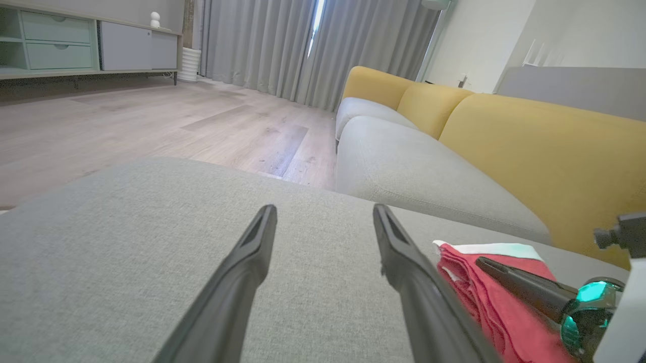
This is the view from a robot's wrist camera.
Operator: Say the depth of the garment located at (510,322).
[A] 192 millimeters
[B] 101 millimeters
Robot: A
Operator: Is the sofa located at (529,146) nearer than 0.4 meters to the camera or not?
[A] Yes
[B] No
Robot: B
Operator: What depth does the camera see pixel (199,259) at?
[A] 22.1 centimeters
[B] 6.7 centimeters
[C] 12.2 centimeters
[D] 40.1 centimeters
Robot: A
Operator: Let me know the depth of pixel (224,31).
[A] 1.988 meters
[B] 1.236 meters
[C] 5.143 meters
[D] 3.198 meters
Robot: D
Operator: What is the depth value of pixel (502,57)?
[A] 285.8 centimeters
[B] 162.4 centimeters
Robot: B
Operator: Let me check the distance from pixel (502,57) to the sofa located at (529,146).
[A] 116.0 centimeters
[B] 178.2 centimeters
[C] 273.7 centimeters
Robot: A
